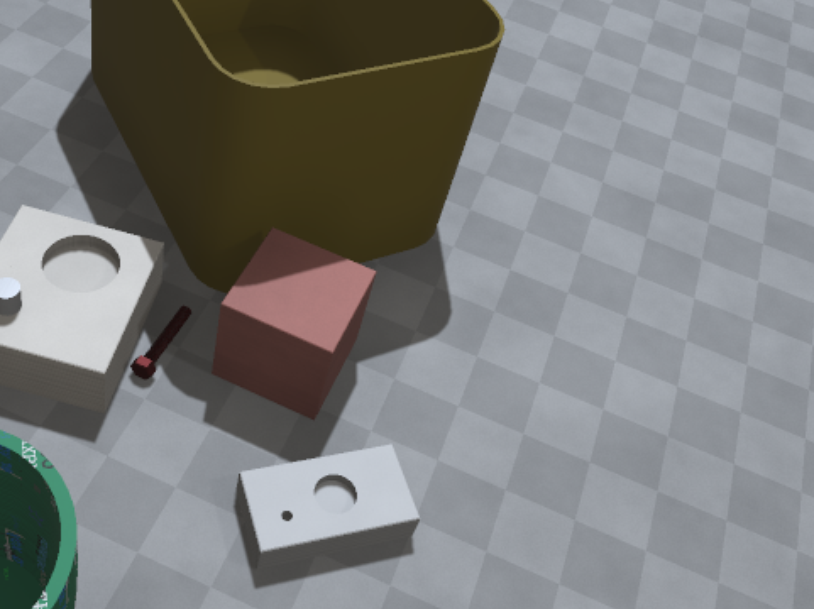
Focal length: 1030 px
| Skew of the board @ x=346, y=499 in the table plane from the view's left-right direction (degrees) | 20 |
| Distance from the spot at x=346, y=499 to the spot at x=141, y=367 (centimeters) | 10 |
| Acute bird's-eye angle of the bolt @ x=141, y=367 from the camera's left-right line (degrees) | 69 |
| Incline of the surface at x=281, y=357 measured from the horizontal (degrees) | 90 |
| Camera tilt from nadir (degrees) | 41 |
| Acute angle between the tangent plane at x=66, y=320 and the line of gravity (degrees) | 90 |
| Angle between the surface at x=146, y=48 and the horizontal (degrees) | 90 |
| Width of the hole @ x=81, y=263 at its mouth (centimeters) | 3 |
